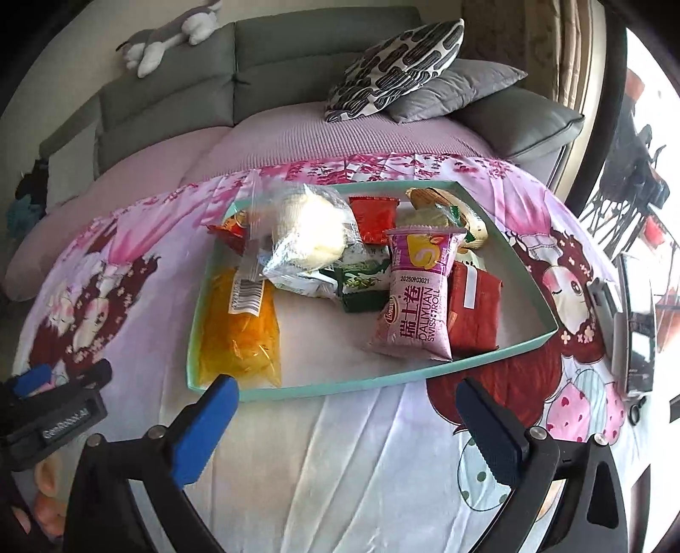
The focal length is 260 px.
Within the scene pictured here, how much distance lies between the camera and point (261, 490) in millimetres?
137

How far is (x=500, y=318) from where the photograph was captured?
0.672 ft

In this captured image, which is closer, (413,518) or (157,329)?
(413,518)

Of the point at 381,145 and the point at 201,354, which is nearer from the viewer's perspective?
the point at 201,354

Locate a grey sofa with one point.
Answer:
(264, 76)

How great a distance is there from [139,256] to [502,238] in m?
0.464

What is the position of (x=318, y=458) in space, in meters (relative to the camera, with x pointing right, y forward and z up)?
(-0.018, 0.152, -0.106)

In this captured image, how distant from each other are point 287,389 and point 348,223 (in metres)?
0.121

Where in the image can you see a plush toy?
(169,38)

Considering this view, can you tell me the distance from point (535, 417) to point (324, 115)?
2.309 feet

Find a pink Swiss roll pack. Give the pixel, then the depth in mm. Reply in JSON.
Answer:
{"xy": [419, 297], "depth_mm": 168}

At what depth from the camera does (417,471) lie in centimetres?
14.2

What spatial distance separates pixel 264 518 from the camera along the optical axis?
0.405 feet

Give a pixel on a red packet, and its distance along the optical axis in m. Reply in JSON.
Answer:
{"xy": [474, 314], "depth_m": 0.175}

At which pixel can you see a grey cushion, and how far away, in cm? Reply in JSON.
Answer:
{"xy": [459, 89], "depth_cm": 43.4}

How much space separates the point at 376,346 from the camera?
0.609 ft

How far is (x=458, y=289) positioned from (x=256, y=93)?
1027 mm

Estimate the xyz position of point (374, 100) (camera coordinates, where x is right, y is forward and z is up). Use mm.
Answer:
(69, 468, 453)

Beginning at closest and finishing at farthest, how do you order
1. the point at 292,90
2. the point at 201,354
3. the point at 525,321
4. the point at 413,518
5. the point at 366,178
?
the point at 413,518 → the point at 201,354 → the point at 525,321 → the point at 366,178 → the point at 292,90

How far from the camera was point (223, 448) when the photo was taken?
0.154 metres

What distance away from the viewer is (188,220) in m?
0.325

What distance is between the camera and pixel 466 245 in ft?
0.769

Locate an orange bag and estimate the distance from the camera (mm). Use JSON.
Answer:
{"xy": [242, 335], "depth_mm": 165}
